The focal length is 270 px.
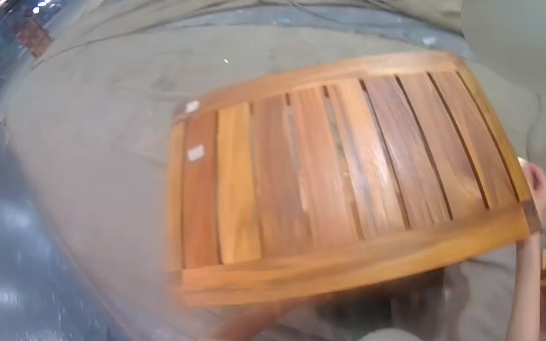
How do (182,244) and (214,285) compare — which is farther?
(182,244)

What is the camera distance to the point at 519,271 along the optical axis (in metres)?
0.251

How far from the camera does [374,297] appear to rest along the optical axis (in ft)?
1.916

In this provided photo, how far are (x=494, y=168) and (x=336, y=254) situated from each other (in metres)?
0.220

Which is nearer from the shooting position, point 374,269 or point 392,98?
point 374,269

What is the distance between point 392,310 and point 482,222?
45.9cm

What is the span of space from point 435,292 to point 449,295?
0.041m

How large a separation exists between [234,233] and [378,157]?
0.602 ft

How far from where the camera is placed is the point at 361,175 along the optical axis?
284mm

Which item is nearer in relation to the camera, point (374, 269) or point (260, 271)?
point (374, 269)

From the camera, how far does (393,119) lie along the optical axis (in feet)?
1.004

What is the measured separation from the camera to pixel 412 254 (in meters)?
0.236

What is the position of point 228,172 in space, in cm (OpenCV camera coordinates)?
(-5.4, 0.2, 32.9)

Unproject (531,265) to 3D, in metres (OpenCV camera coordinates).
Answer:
(0.364, 0.128, 0.234)

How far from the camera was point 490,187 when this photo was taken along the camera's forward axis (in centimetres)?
23.8

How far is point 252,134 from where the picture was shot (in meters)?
0.344

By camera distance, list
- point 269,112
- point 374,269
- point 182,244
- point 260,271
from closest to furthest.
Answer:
point 374,269
point 260,271
point 182,244
point 269,112

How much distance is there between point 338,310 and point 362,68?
550 mm

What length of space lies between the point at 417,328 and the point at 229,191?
590mm

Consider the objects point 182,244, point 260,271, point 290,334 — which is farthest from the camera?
point 290,334

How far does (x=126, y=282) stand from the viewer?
0.759m

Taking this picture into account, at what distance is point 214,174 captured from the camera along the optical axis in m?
0.334

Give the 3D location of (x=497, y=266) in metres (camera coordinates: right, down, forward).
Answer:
(0.590, 0.246, 0.501)
